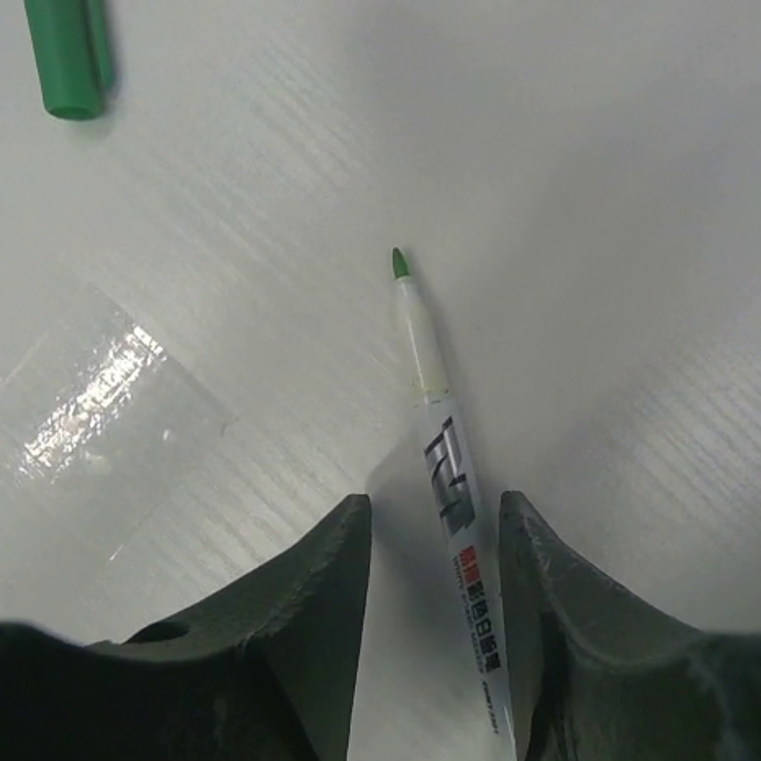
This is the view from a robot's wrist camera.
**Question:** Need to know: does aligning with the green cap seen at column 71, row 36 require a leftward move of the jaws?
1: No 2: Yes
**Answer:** 2

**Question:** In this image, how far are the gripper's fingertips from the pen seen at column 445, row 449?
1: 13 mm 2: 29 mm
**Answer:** 1

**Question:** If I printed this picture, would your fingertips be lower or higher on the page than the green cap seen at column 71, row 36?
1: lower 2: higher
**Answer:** 1

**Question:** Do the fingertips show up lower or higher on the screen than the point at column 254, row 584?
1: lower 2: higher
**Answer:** 2

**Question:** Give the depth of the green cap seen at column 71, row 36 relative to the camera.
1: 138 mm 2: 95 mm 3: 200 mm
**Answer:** 1

